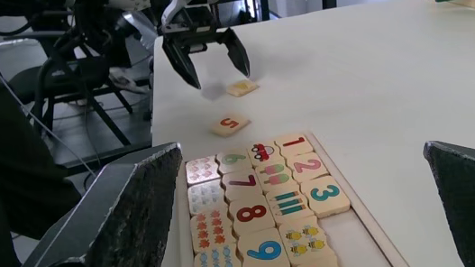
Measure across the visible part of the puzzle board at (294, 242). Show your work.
Physical size ≈ 13.9 cm
Edges: (176, 254), (385, 234)
Size in the image = √((385 - 176)² + (254 - 234)²) = 210 px
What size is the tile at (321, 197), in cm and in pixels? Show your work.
Physical size ≈ 2.7 cm
Edges: (309, 204), (341, 188)
Size in the image = √((341 - 309)² + (204 - 188)²) = 36 px
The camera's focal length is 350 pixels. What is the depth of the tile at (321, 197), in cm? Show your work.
Depth = focal length × physical size / size in the image = 350 × 2.7 / 36 = 26.3 cm
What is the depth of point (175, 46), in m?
0.431
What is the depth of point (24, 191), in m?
0.875
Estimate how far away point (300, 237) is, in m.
0.227
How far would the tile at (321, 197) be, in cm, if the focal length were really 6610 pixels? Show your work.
Depth = focal length × physical size / size in the image = 6610 × 2.7 / 36 = 495.8 cm
